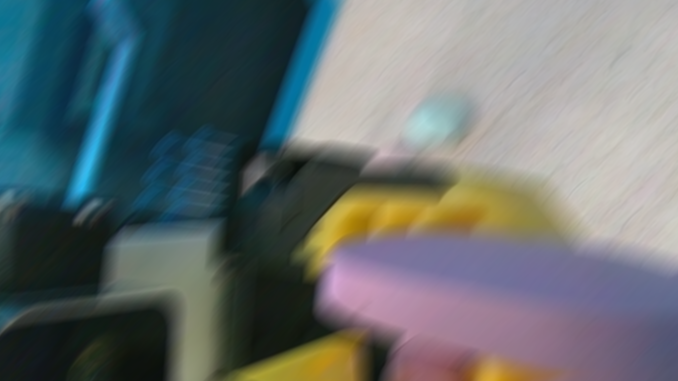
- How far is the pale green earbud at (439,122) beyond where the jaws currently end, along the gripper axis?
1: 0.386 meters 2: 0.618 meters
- 1
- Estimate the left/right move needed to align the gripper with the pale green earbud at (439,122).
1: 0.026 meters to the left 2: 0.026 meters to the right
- 2
